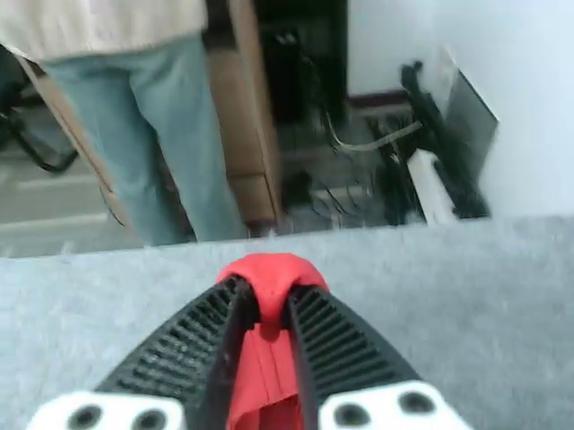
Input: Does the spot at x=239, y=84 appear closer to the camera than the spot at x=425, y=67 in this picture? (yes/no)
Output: Yes.
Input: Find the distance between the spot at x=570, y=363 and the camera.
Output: Approx. 304 mm.
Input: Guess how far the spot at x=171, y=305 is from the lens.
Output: Approx. 378 mm.
